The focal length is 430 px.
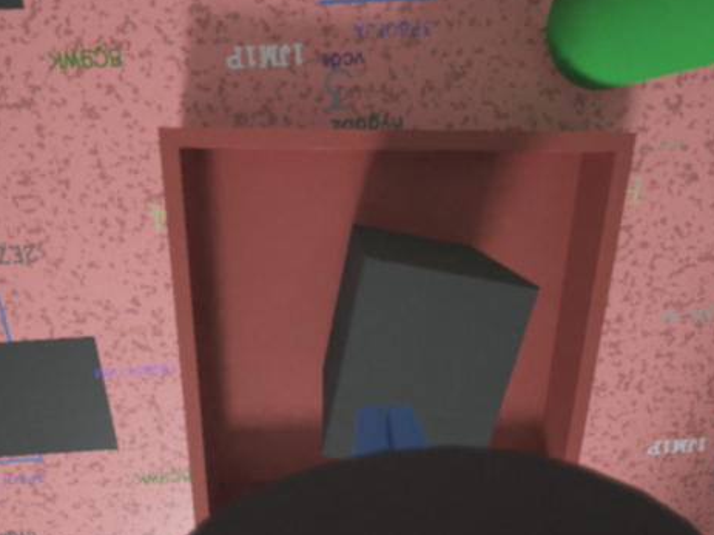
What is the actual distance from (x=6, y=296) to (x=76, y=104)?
0.10m

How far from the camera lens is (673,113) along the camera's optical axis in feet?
0.64

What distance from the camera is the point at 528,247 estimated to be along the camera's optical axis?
0.20 metres

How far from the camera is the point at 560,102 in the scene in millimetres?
189

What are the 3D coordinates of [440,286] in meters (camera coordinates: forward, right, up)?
(0.134, 0.026, -0.006)

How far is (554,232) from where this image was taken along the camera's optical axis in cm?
20.0

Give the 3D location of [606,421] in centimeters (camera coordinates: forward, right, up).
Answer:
(23.3, 13.2, -8.2)

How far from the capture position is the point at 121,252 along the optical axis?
0.19 meters

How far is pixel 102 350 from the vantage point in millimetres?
201

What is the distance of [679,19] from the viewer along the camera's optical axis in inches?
4.80

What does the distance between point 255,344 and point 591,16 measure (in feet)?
0.62

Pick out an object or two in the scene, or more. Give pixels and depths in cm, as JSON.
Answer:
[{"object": "box", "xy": [421, 338], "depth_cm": 13.8}, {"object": "tray", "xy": [292, 258], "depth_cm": 19.4}]

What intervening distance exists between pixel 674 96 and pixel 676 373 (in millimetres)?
137

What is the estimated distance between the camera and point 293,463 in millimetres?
222
